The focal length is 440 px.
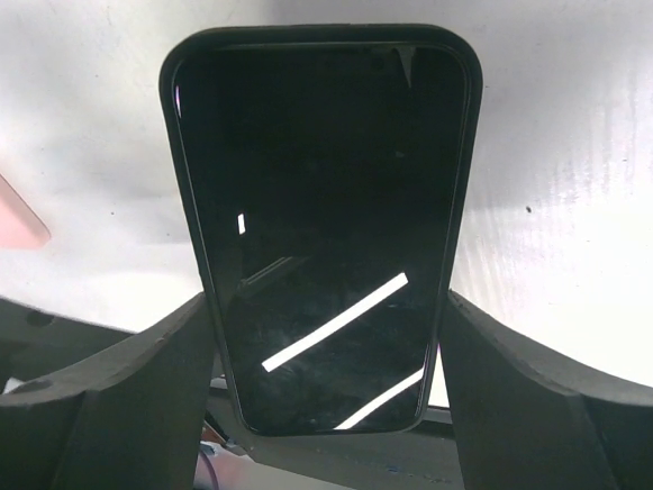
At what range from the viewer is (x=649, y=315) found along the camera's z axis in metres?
0.16

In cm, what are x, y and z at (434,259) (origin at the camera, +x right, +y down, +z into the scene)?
(3.1, 0.4, 12.4)

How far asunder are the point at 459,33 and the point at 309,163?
61 millimetres

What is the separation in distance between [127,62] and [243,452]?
1.400 ft

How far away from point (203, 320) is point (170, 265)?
0.17 metres

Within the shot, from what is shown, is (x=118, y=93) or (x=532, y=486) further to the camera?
(x=118, y=93)

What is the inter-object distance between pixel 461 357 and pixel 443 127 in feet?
0.20

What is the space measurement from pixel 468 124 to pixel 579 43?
0.04 metres

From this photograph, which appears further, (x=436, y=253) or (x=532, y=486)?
(x=436, y=253)

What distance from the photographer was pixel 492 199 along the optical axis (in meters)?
0.16

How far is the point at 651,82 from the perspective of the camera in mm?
114

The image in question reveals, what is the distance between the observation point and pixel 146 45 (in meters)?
0.17

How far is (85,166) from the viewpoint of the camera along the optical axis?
0.781 ft

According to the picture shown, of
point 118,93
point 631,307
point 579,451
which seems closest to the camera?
point 579,451

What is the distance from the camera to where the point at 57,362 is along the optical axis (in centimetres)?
16.8

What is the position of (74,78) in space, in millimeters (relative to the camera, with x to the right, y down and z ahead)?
(-112, -74, 195)

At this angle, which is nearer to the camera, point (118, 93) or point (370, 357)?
point (370, 357)

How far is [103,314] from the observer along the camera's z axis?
0.38 m

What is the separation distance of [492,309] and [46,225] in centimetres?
29.1

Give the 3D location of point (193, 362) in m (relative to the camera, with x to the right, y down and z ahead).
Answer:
(-0.034, 0.030, 0.114)

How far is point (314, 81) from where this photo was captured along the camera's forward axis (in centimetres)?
9.7

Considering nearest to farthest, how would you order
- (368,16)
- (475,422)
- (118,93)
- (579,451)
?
(579,451), (475,422), (368,16), (118,93)

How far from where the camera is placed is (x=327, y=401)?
0.15 m
